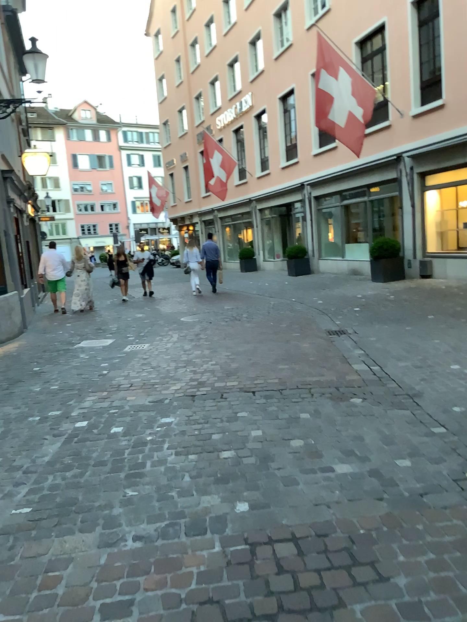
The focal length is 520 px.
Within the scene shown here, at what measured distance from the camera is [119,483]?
294 cm

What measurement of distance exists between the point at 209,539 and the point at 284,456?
0.93m

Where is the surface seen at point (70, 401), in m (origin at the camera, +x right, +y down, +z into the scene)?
(-1.47, 0.88, 4.72)

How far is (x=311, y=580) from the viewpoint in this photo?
6.51ft

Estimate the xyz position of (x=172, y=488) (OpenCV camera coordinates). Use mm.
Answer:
(-326, 1007, 2828)

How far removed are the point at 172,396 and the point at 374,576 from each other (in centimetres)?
283

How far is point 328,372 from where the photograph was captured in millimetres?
4984

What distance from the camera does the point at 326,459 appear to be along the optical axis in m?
3.07

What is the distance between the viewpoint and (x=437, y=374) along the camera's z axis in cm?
460

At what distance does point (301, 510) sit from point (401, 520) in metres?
0.46

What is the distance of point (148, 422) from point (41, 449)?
30.5 inches

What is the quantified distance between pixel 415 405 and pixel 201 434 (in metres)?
1.61

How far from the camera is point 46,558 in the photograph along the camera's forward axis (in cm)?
229

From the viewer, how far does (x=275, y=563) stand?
2109 millimetres

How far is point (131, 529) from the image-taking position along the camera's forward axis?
8.04 feet

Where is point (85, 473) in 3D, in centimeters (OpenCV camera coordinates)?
(-89, 102, 312)

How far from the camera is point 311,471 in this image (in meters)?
2.92
